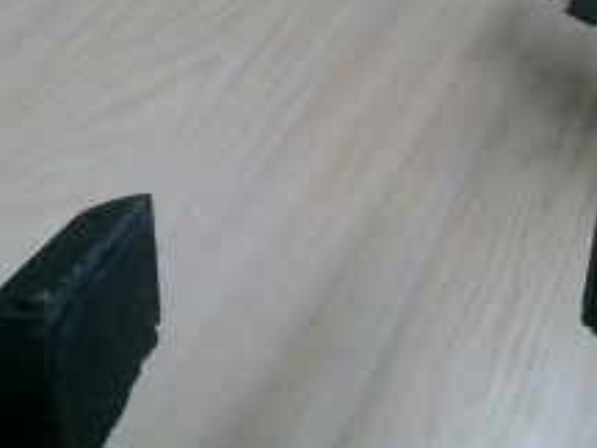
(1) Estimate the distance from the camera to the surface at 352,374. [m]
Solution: Approximately 0.210 m.
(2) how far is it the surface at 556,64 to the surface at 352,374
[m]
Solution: Looks like 0.226 m.
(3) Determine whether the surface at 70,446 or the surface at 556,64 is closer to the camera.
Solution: The surface at 70,446, I think.
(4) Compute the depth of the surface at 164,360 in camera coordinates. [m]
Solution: It's roughly 0.203 m from the lens.
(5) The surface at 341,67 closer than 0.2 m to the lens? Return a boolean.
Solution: False
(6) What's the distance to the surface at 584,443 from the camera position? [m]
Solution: I'd say 0.208 m.
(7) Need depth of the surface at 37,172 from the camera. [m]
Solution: Roughly 0.238 m from the viewpoint.
